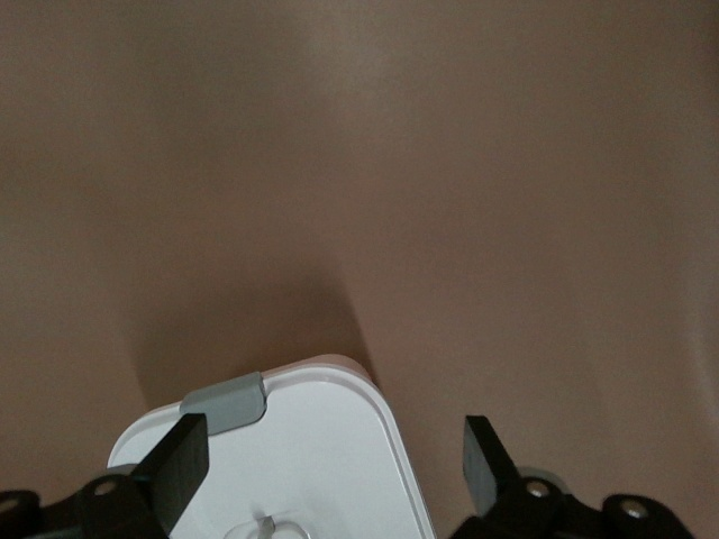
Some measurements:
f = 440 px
From the lens, the surface at <394, 149> is about 45.4 cm away.
The distance from the camera to the surface at <512, 328> is 46.3 cm.
The 3D distance between the surface at <390, 275> and the surface at <551, 244> comes to 17.2 cm.
The surface at <91, 87> has a depth from the camera of 45.9 cm.
The distance between the camera and the surface at <511, 122> comes out to 44.8 cm.
The camera is separated from the surface at <390, 275> by 46.3 cm.
The surface at <348, 233> lies at roughly 46.1 cm from the camera.
